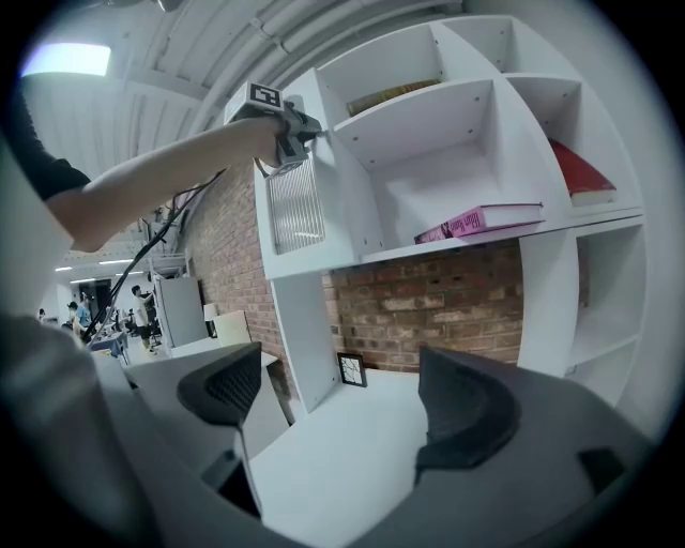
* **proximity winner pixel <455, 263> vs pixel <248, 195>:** Pixel <455, 263>.
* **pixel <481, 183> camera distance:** 35.1 cm.
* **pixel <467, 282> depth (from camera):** 45.7 cm.
